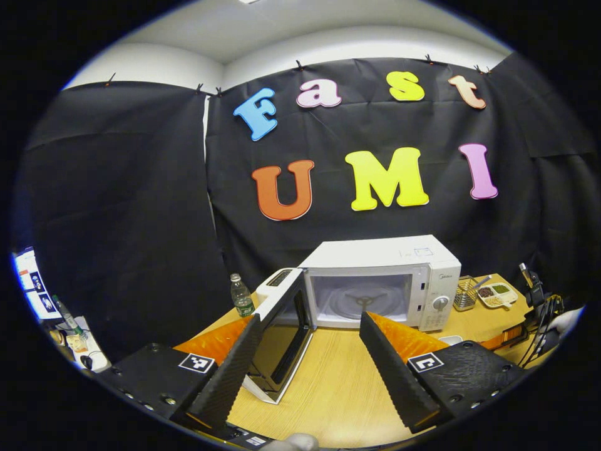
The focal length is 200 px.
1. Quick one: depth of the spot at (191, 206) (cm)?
87
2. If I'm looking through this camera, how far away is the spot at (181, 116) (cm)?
79
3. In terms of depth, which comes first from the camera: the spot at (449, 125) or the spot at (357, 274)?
spot at (357, 274)
